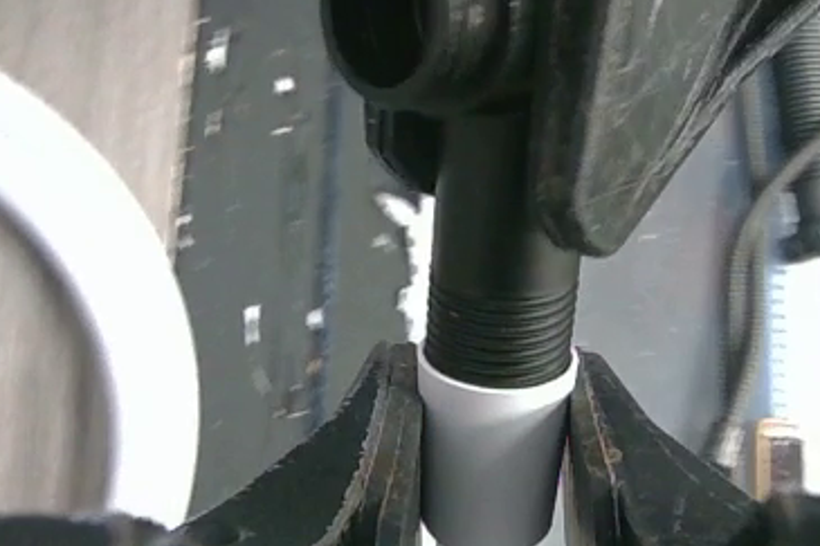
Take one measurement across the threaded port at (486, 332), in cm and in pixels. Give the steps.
Physical size ≈ 1.9 cm
Edges: (428, 328), (572, 340)
Size in the image = √((572 − 428)² + (340 − 328)²) = 144 px
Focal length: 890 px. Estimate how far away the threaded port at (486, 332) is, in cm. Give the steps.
Depth = focal length × physical size ÷ size in the image = 890 × 1.9 ÷ 144 = 11.7 cm
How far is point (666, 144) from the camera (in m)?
0.099
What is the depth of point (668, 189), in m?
0.534
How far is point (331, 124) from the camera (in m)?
0.335
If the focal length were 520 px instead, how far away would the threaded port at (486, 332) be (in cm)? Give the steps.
Depth = focal length × physical size ÷ size in the image = 520 × 1.9 ÷ 144 = 6.9 cm
